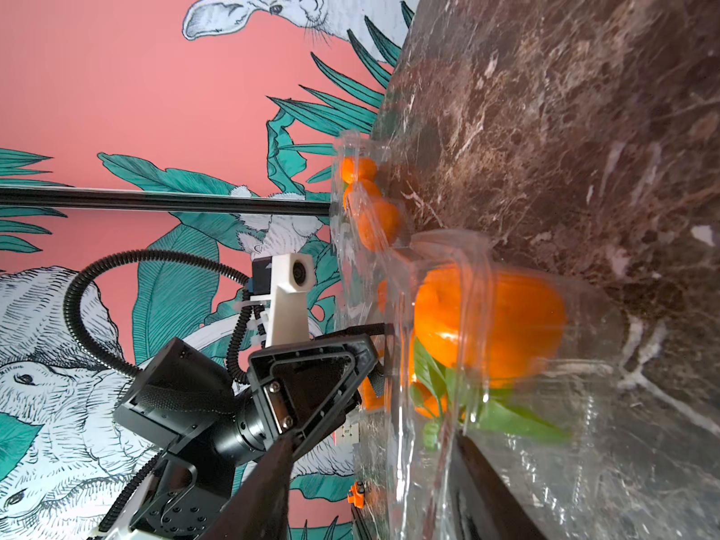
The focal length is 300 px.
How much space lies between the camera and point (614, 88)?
0.140 metres

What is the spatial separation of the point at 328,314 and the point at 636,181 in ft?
2.543

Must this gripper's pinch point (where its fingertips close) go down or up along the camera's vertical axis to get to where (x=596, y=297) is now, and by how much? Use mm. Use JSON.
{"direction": "up", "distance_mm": 40}

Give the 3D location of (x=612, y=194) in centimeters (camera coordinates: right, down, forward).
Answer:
(11.9, -3.3, 14.0)

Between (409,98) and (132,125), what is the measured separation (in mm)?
532

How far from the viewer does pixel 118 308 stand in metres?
0.760

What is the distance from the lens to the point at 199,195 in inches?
32.88

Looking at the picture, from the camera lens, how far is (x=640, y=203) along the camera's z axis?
12.9 cm

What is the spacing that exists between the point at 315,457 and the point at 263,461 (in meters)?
0.813

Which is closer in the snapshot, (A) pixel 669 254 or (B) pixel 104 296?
(A) pixel 669 254

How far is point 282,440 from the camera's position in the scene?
0.090m

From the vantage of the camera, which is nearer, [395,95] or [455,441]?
[455,441]

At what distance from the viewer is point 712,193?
0.349 feet

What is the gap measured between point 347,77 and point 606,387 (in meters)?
0.509

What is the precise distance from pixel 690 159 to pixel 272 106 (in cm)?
56.8

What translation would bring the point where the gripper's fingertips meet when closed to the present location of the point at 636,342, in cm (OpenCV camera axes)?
(11.9, -2.3, 3.6)

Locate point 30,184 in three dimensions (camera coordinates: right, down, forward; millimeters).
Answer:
(-793, -192, 756)

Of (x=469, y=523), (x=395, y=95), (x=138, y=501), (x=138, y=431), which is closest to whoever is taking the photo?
(x=469, y=523)

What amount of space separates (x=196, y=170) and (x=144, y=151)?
102 mm

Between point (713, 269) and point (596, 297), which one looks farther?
point (596, 297)

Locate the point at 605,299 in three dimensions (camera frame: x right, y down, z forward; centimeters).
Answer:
(11.9, 1.3, 14.3)

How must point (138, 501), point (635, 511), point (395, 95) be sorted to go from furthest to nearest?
1. point (395, 95)
2. point (138, 501)
3. point (635, 511)

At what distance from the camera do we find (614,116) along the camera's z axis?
14.0 centimetres

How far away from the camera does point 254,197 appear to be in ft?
2.818

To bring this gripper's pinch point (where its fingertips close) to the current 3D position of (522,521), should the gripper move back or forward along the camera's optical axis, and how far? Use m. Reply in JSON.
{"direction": "back", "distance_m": 0.034}

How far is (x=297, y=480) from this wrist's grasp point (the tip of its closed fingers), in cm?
81.4

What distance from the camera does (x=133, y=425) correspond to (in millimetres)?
212
